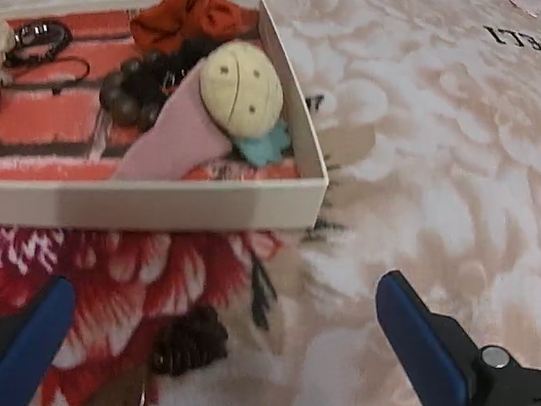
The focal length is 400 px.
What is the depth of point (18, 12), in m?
0.335
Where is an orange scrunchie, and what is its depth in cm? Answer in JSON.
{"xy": [188, 12], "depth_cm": 28.2}
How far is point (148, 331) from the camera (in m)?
0.157
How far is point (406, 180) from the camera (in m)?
0.218
